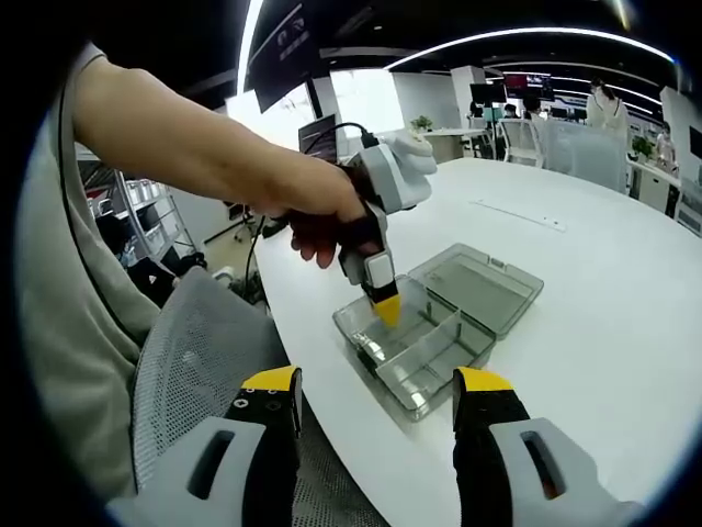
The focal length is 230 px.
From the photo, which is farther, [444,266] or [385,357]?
[444,266]

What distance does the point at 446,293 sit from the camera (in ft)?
0.963

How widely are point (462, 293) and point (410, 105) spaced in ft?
18.816

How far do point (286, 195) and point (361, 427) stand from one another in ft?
0.758

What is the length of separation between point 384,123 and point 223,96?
11.429 ft

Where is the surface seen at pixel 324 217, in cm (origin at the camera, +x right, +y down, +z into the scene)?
(-4.1, -4.4, 20.6)

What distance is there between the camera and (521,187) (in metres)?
0.638

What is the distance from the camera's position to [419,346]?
0.222 meters

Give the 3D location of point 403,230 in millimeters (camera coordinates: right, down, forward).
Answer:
(80, -86, 539)

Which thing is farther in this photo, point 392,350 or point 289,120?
point 289,120

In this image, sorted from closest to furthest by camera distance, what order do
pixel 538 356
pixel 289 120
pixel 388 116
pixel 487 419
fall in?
pixel 487 419
pixel 538 356
pixel 289 120
pixel 388 116

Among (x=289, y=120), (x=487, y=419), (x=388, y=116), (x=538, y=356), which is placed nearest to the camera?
(x=487, y=419)

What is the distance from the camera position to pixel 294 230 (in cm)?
21.9

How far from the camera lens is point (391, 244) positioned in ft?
1.620

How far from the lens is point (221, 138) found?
131 millimetres

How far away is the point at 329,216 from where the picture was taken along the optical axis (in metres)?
0.199

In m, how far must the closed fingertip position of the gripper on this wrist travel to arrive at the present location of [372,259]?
0.095

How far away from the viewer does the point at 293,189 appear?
16.5 centimetres

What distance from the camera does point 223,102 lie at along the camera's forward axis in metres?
2.778

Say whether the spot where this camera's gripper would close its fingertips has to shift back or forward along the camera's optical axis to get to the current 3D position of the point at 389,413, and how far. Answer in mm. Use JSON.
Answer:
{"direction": "forward", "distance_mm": 77}

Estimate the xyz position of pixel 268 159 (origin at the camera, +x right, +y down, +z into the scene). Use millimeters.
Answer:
(-78, -82, 151)

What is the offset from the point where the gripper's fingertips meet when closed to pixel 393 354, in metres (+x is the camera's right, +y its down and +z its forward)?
(0.018, 0.051, 0.139)

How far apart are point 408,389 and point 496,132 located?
4.395 m

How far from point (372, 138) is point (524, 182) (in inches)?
29.85

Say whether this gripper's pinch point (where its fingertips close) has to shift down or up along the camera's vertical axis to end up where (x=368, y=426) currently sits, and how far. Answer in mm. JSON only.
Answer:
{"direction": "down", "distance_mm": 109}

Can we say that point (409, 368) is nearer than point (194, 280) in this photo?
Yes

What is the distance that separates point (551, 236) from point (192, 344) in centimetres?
64.2
